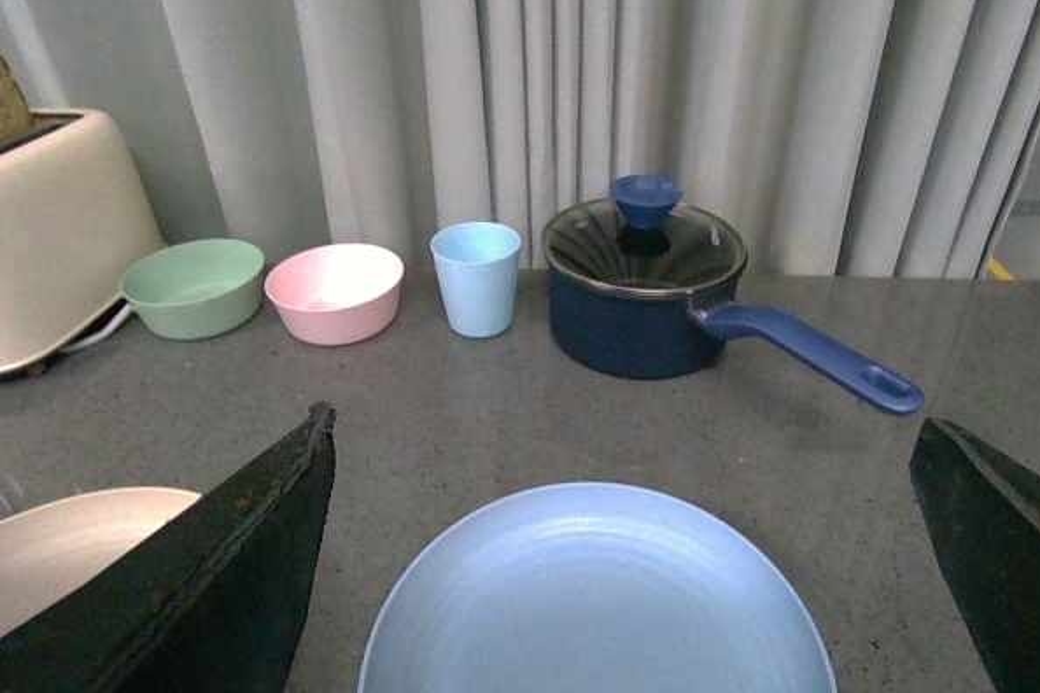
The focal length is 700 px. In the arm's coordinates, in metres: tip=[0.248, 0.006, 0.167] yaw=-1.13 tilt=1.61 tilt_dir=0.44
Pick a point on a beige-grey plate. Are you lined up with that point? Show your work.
Beige-grey plate: pixel (56, 545)
Going straight down, the gripper lands: below the image
Offset right in the image ≈ -0.298 m
Offset up in the image ≈ 0.194 m
Image right, in the arm's axes = (cos(yaw), sin(yaw)) = (cos(-1.13), sin(-1.13)) = (0.427, -0.904)
Image up, in the arm's axes = (-sin(yaw), cos(yaw)) = (0.904, 0.427)
Move = offset right × image right + offset up × image up = -0.298 × (0.427, -0.904) + 0.194 × (0.904, 0.427) = (0.048, 0.352) m
Goal = tip + move = (0.248, 0.006) + (0.048, 0.352) = (0.296, 0.358) m
Distance to move = √(0.048² + 0.352²) = 0.355 m
Lined up (within 0.02 m)? 0.355 ≥ 0.02, so no
